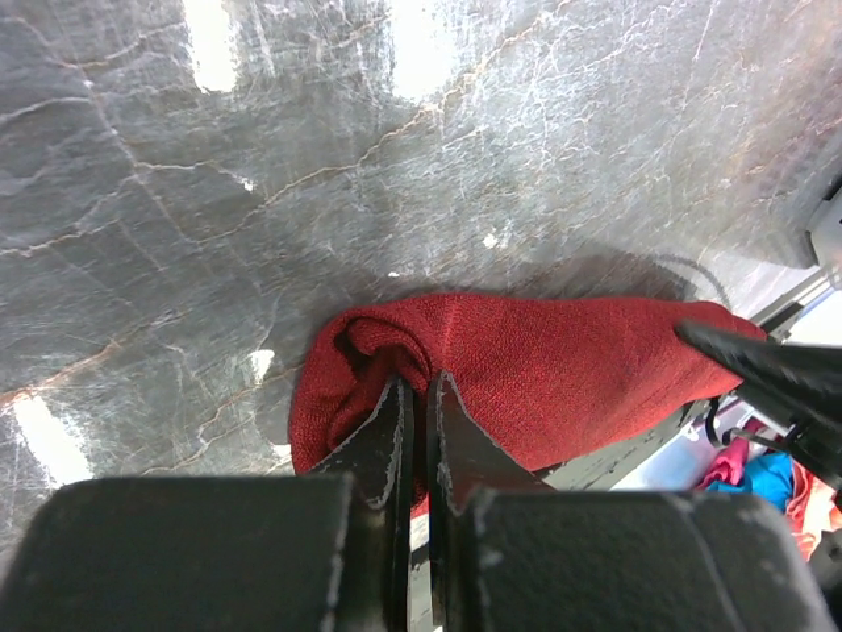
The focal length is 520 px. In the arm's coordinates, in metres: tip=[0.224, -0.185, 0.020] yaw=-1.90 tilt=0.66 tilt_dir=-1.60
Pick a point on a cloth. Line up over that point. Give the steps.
Cloth: at (562, 378)
Where the gripper would land: (392, 352)
Error right in the image ~ 0.050 m
Error up in the image ~ -0.019 m
Image right, in the arm's axes = (cos(yaw), sin(yaw)) = (cos(-1.90), sin(-1.90)) = (-0.323, -0.946)
Image up, in the arm's axes = (-sin(yaw), cos(yaw)) = (0.946, -0.323)
Move = error right * image right + error up * image up = 0.050 * (-0.323, -0.946) + (-0.019) * (0.946, -0.323) = (-0.034, -0.041) m
New position = tip + move = (0.224, -0.185) + (-0.034, -0.041) = (0.190, -0.226) m
Length of the move = sqrt((-0.034)**2 + (-0.041)**2) = 0.053 m
Lined up before the move (within 0.02 m)? 0.053 >= 0.02, so no
